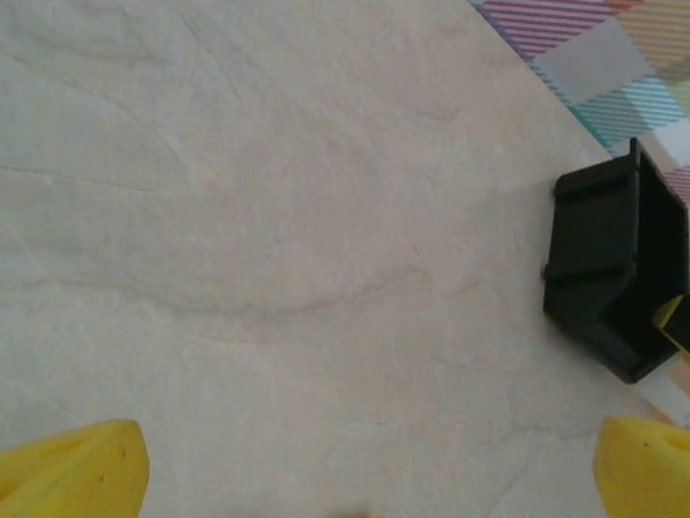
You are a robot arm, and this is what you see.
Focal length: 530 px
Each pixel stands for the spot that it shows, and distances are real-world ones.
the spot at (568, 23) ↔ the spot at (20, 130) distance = 0.477 m
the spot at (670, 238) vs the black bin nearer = the black bin
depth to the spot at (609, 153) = 0.645 m
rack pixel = not found
